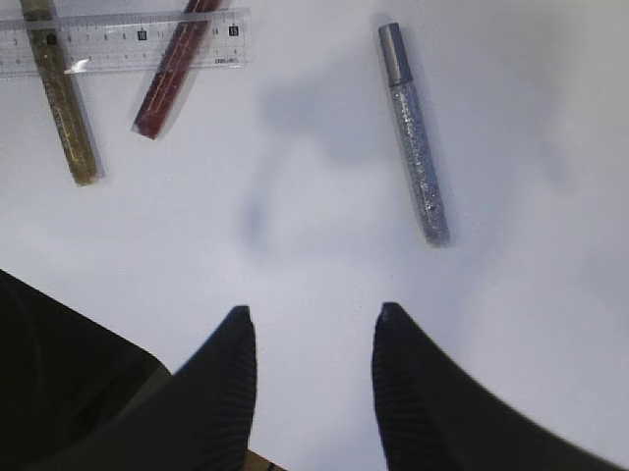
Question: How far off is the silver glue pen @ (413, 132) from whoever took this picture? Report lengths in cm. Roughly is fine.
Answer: Around 27 cm

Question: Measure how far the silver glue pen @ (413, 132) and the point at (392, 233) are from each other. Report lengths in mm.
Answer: Around 61 mm

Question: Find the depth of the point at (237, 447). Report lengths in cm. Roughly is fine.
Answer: Around 10 cm

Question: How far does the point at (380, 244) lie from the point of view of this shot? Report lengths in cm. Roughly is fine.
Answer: Around 29 cm

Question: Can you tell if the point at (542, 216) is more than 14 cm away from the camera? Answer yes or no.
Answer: Yes

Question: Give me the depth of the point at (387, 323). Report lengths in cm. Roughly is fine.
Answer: Around 11 cm

